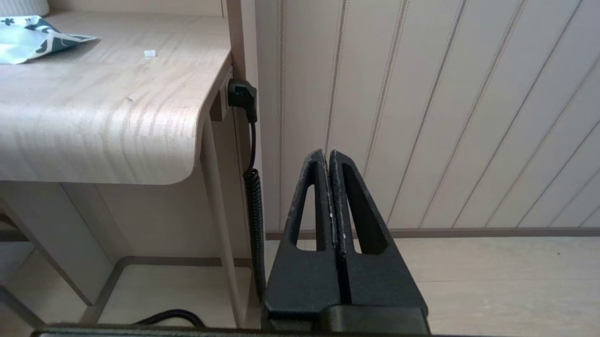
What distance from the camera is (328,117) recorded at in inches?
29.08

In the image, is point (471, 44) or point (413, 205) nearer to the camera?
point (471, 44)

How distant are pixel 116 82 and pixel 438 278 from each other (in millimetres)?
996

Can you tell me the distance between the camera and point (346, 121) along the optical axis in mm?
749

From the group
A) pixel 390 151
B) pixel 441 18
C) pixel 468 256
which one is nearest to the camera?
pixel 441 18

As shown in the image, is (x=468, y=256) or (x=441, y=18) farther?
(x=468, y=256)

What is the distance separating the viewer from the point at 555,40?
0.634 metres

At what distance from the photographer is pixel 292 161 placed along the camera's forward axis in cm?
82.8

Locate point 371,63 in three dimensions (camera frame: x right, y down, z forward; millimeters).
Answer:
(149, -230, 654)

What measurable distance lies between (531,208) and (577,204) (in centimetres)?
13.8

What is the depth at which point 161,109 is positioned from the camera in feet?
0.833

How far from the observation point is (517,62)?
26.15 inches

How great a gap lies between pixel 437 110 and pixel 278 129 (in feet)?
1.282

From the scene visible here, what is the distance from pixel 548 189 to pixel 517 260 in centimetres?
25.5

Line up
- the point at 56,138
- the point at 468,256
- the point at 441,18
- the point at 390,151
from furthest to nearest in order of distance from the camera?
the point at 468,256, the point at 390,151, the point at 441,18, the point at 56,138

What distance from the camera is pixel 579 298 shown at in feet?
2.953

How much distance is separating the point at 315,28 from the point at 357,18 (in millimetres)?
85

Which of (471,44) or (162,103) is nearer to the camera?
(162,103)

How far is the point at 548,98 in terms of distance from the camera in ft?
2.368

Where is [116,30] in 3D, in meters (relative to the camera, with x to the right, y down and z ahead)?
(-0.276, -0.207, 0.441)

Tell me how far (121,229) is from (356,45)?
0.865m

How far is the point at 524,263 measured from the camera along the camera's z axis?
988 millimetres

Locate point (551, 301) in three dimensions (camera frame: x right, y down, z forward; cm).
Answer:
(73.7, 39.0, 89.5)
